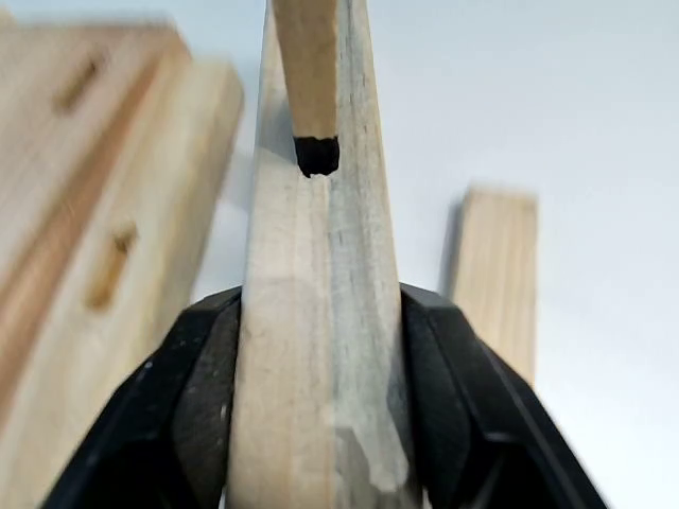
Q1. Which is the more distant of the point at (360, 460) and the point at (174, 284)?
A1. point at (174, 284)

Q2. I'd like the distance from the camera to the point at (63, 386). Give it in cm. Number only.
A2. 10.3

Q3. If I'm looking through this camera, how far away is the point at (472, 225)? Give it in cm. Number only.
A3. 13.1

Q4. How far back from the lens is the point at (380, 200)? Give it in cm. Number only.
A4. 9.5

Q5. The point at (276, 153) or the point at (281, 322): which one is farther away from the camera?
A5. point at (276, 153)

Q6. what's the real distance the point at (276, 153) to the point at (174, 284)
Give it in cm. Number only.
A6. 6.3

